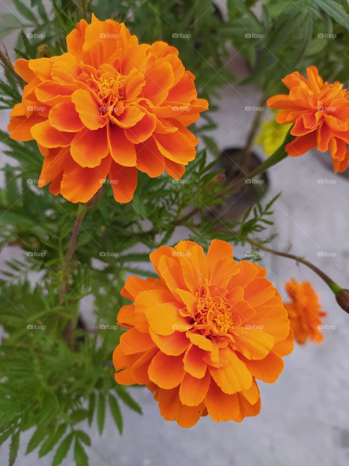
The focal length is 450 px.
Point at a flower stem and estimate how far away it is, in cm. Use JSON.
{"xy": [69, 256], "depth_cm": 18.2}
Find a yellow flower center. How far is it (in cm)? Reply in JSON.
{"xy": [212, 312], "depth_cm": 13.8}
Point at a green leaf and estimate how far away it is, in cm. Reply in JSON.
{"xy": [116, 412], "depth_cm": 20.3}
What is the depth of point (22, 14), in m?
0.207
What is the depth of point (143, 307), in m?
0.131
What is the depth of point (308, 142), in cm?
16.2
